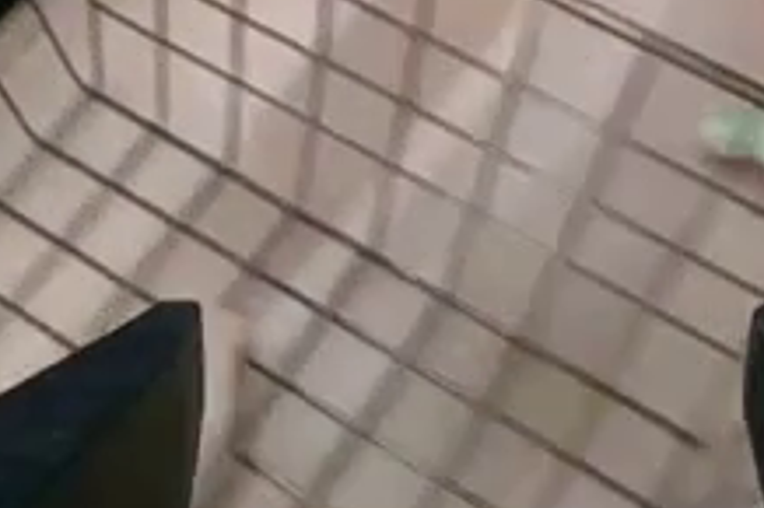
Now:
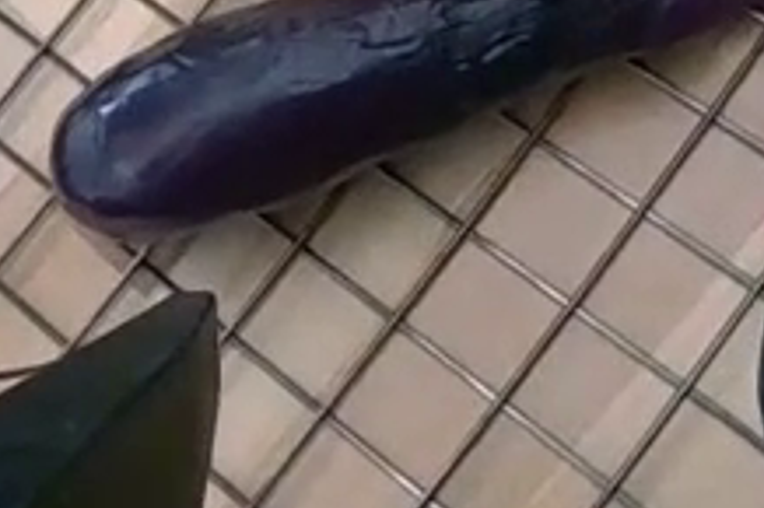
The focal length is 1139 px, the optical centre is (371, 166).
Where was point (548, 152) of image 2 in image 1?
[364, 442]
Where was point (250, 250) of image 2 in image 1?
out of view
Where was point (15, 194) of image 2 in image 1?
out of view
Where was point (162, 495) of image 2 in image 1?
on the gripper
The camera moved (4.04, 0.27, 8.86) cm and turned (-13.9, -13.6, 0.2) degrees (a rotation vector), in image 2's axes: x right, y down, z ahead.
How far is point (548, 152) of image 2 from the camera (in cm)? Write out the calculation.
In image 1: (364, 442)
Lens distortion: small
Corrected for the turn = (364, 442) rotated by (13.9, 13.6, -0.2) degrees = (637, 162)
Shift in x = 637 - 548 = 89 px
Pixels from centre = 637 - 371 = 266 px
Depth = (focal length × move right - pixels from centre × move ahead) / shift = (1139 × 4.04 - 266 × 8.86) / 89 = (4601.56 - 2356.76) / 89 = 2244.8 / 89 = 25.2 cm
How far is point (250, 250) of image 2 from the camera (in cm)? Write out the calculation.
In image 1: out of view, so can't triangulate
Depth ≈ 26.2 cm
